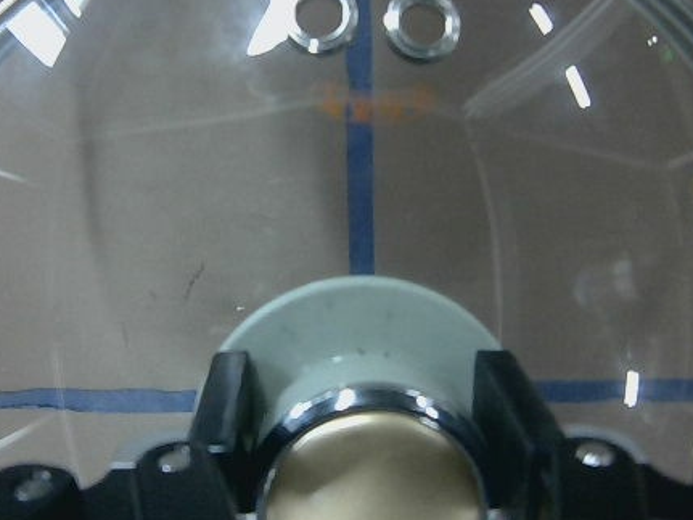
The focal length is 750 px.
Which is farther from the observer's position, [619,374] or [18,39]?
[619,374]

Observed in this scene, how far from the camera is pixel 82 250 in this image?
1.005 feet

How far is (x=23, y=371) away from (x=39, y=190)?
0.080m

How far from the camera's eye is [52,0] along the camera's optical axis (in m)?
0.179

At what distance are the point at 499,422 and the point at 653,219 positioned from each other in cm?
19.4

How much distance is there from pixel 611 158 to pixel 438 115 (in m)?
0.070

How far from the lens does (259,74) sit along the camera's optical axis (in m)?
0.287

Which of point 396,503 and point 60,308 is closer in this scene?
point 396,503

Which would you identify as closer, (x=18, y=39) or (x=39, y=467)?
(x=39, y=467)

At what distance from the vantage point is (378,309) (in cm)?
15.1

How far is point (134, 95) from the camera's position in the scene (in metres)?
0.279

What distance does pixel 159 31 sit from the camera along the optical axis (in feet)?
0.872

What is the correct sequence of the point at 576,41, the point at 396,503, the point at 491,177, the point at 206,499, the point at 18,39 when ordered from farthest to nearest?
the point at 491,177, the point at 576,41, the point at 18,39, the point at 396,503, the point at 206,499

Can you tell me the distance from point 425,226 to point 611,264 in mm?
77

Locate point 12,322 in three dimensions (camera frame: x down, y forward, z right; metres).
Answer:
(0.027, 0.313, -0.141)

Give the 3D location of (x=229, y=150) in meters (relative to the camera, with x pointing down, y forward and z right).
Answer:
(-0.044, 0.299, -0.047)

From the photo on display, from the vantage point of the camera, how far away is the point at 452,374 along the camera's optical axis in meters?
0.149

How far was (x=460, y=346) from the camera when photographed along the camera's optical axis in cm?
15.3

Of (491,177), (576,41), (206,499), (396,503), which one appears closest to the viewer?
(206,499)

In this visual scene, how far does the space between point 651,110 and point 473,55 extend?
7.1 cm

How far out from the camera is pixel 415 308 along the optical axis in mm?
153

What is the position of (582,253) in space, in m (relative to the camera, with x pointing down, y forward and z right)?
(-0.003, 0.312, 0.096)
